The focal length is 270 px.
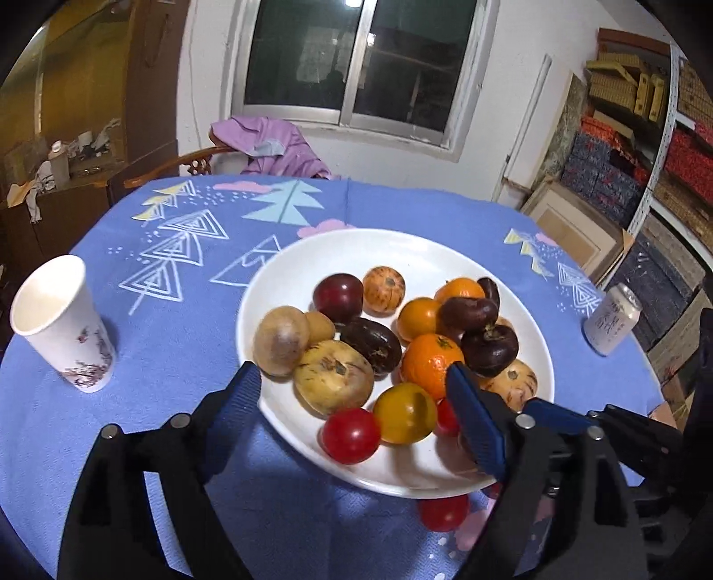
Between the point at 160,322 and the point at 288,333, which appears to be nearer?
the point at 288,333

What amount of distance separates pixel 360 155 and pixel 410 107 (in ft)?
1.262

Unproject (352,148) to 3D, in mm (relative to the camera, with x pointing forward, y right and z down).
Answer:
(1139, 0, -667)

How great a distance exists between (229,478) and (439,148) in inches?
57.65

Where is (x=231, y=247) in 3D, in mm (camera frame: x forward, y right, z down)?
(280, -133, -51)

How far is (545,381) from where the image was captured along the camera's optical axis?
173mm

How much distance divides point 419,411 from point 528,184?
1.632 metres

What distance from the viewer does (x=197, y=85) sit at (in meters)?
0.801

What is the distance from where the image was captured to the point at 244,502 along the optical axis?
0.113 m

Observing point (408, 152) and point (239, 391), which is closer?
point (239, 391)

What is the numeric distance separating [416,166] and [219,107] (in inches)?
38.42

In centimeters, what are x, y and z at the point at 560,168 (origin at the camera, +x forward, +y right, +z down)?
(113.9, 122.4, -73.7)

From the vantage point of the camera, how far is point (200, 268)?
248 millimetres

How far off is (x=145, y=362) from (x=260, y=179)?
0.359 m

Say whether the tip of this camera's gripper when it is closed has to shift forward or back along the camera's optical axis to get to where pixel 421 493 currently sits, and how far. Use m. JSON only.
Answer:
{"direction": "back", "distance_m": 0.026}

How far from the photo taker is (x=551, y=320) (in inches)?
11.43

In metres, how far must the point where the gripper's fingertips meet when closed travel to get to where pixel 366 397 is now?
0.031

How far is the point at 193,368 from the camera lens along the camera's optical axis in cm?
17.0

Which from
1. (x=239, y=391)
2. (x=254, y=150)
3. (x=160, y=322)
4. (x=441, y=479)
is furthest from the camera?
(x=254, y=150)

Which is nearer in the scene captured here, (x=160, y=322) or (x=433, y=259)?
(x=160, y=322)

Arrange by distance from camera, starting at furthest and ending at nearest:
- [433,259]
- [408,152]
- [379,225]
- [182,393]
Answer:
[408,152] → [379,225] → [433,259] → [182,393]

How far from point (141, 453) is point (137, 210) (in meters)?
0.397

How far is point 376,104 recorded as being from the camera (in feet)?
3.608

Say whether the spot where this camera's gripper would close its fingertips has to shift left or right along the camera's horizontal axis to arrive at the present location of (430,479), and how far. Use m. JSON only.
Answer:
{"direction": "right", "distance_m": 0.043}

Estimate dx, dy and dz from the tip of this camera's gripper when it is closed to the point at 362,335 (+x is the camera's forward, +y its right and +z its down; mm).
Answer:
(37, 7, -9)

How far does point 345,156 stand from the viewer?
3.808ft

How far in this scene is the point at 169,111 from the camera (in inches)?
31.35
